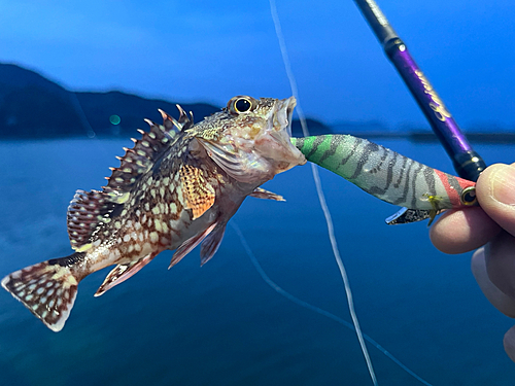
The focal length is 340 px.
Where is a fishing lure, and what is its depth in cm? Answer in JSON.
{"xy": [389, 176], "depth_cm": 13.1}
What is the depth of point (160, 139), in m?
0.165
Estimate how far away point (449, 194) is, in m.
0.136
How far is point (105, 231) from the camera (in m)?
0.157
